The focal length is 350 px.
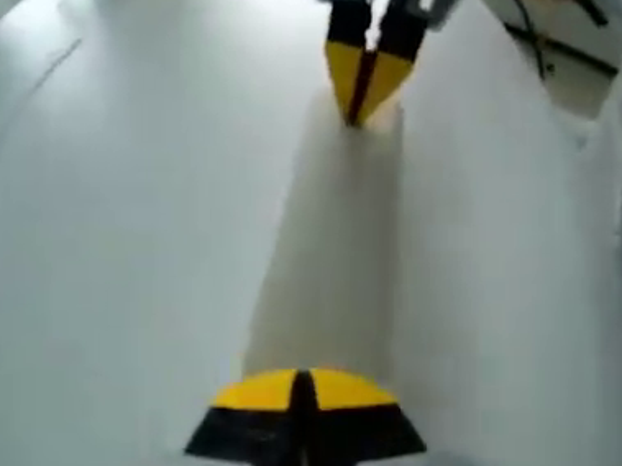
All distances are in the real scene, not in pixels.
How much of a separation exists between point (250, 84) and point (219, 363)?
0.209 metres

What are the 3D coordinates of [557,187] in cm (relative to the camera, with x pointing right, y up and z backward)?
(18.3, 3.2, -20.6)

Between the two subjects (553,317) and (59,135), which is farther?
(59,135)

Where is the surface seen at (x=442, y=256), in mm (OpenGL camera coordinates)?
(72, -13, -179)

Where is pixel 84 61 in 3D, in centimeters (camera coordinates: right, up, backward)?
(-26.3, 19.7, -29.9)

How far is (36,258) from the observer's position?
0.174 m

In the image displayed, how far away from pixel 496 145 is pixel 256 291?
0.198 metres

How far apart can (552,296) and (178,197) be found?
23.4 centimetres

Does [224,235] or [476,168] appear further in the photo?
[476,168]

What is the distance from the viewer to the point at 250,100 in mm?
243

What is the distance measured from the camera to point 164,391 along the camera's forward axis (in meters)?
0.141

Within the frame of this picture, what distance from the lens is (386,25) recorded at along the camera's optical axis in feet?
0.486

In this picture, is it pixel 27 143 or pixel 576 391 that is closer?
pixel 576 391

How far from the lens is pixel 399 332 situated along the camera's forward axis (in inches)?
6.22

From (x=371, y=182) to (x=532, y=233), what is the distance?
0.362 feet

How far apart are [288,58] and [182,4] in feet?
0.747

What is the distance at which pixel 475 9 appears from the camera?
0.369 m

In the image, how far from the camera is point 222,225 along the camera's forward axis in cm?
18.8

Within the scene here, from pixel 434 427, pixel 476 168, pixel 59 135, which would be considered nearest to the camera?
pixel 434 427

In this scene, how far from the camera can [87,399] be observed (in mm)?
134

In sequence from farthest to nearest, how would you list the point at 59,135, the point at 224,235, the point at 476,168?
the point at 59,135, the point at 476,168, the point at 224,235

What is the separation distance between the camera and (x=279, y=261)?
0.177 m

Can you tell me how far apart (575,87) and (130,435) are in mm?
2581
